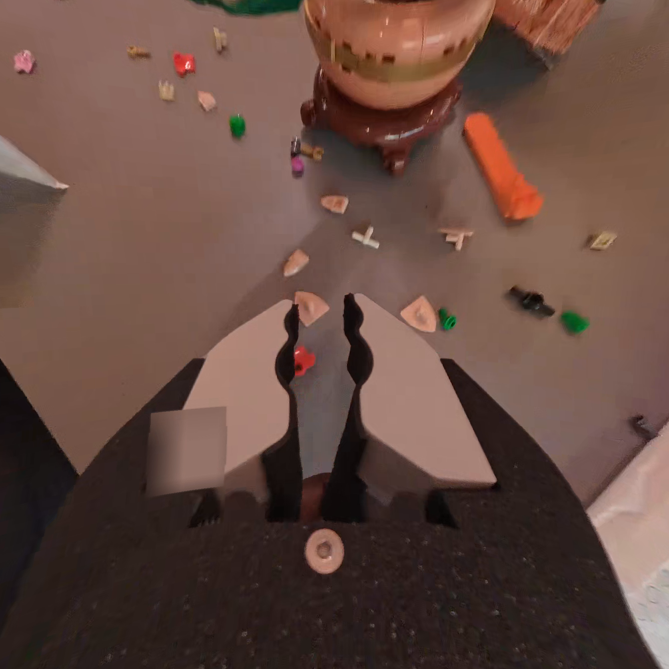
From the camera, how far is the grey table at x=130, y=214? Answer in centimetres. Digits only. 18.5
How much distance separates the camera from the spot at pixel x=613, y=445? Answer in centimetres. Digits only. 15.9
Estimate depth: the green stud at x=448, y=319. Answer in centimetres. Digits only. 16.6
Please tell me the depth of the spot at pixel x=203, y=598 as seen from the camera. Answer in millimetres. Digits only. 45
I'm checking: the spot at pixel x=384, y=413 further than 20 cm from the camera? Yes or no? no
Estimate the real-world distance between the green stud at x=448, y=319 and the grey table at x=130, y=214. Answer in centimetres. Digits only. 19.0
